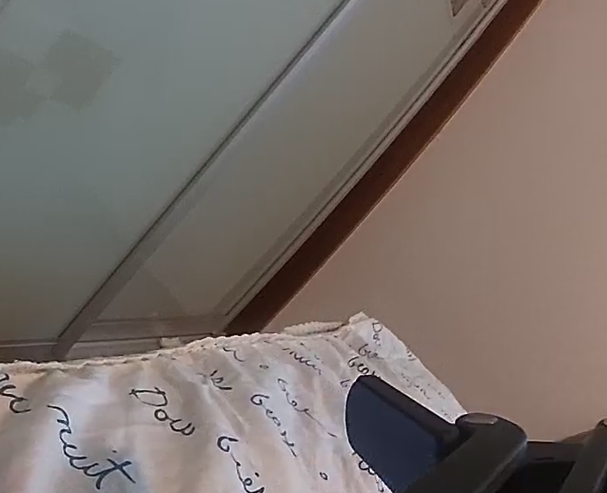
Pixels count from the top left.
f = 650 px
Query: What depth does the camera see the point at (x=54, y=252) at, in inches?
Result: Looks like 28.8 in.
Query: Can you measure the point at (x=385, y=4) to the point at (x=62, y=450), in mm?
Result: Approximately 960 mm.
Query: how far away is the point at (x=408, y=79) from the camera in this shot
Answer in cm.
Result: I'd estimate 137.5 cm.
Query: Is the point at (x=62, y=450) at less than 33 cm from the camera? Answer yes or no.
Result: Yes.
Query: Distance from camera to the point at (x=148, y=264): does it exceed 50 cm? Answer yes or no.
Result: Yes.
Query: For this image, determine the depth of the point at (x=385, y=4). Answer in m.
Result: Somewhere near 0.992 m.
